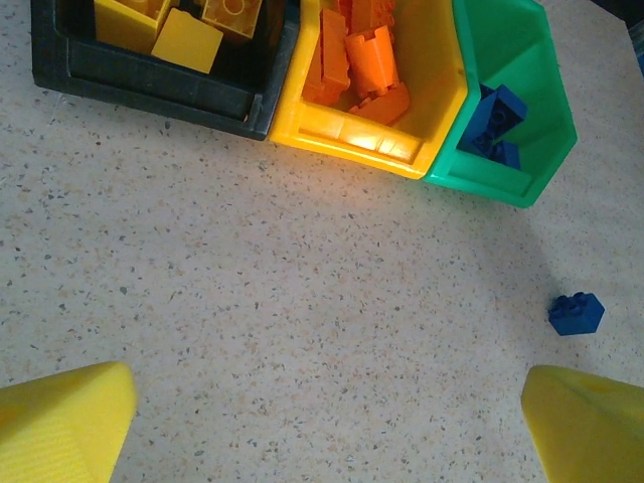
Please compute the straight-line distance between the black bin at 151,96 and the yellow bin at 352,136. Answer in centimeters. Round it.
Approx. 12 centimeters.

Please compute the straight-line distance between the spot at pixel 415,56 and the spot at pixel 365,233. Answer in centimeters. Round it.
Approx. 14 centimeters.

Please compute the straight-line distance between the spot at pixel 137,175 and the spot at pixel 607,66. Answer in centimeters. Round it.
Approx. 68 centimeters.

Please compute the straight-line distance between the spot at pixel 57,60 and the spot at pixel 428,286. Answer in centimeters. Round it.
Approx. 27 centimeters.

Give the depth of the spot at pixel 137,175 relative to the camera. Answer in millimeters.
Approx. 226 millimeters.

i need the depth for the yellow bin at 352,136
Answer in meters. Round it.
Approx. 0.26 meters.

